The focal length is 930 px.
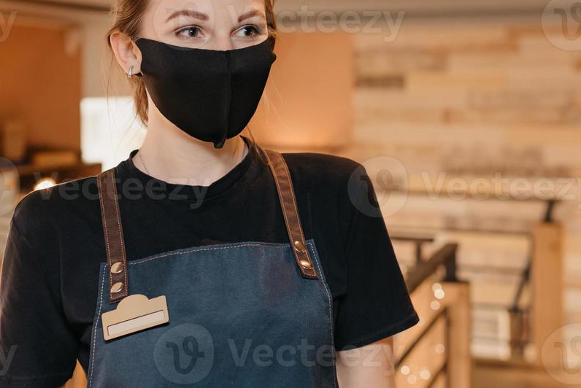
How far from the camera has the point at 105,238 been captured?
3.86 feet

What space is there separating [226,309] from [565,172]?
670cm

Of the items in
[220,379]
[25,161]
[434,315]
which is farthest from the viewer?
[25,161]

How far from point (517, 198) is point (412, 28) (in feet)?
6.12

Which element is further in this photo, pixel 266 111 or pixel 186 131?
pixel 266 111

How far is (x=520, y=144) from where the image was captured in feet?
24.9

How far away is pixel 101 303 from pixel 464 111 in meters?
6.83

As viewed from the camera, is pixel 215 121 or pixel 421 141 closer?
pixel 215 121

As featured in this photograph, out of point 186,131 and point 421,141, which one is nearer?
point 186,131

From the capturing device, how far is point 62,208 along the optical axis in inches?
46.4

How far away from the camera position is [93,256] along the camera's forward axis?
3.84 ft

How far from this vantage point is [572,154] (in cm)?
747

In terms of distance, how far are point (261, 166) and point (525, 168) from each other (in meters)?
6.60

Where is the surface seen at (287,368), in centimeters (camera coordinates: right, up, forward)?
(0, -22, 116)

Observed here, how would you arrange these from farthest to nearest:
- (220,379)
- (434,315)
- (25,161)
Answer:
(25,161)
(434,315)
(220,379)

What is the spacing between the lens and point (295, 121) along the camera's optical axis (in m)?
8.57

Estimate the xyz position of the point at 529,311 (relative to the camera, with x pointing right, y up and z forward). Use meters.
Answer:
(1.58, -0.78, 6.28)

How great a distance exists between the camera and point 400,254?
7.25 meters

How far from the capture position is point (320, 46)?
842cm

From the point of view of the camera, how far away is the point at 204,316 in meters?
1.17

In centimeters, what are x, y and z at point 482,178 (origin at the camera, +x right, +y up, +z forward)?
(156, 13, 769)

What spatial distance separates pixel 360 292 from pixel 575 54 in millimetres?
6670

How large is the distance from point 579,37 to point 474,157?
4.01 feet
